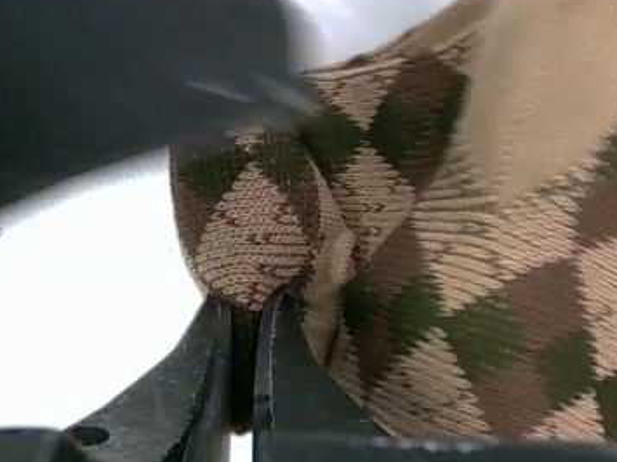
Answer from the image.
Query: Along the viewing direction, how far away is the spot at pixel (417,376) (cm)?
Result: 13.9 centimetres.
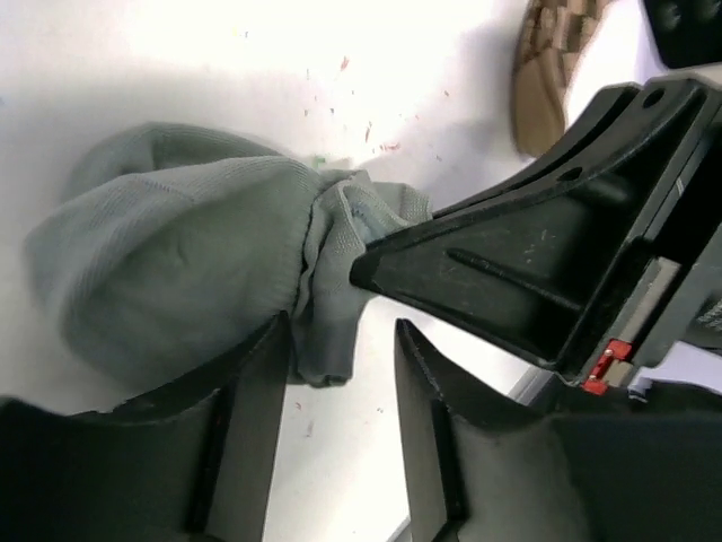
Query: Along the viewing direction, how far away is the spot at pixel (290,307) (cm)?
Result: 15.1 centimetres.
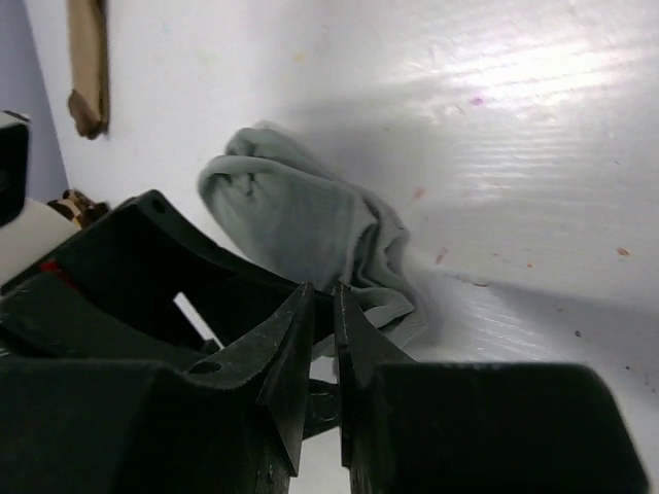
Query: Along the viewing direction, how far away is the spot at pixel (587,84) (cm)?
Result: 11.6 centimetres.
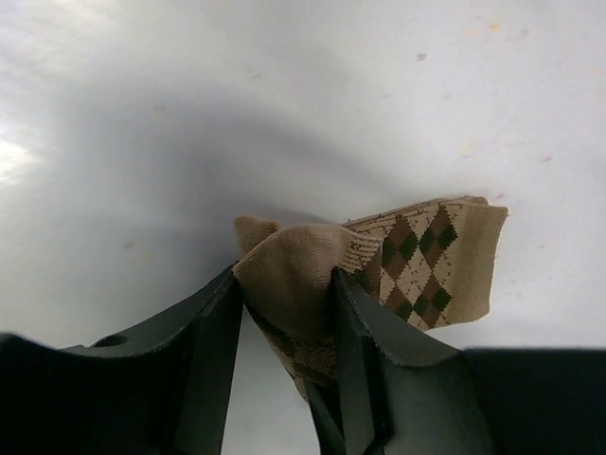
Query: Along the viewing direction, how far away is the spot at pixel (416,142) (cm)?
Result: 18.0 centimetres.
